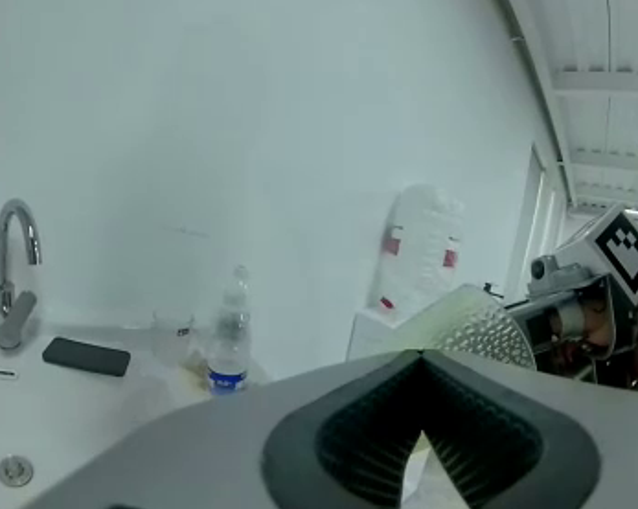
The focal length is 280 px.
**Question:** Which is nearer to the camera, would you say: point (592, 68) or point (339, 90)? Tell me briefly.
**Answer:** It looks like point (339, 90) is nearer.

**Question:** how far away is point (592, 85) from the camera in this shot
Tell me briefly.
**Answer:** About 4.3 ft from the camera.

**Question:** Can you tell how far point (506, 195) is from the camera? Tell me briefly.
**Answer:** The camera is 5.5 ft from point (506, 195).

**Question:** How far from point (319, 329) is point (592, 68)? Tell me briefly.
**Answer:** Just about 9.6 ft.

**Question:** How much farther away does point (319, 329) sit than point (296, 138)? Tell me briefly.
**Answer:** Roughly 0.6 ft farther from the camera.

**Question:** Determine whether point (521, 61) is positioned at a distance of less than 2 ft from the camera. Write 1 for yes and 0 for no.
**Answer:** 0

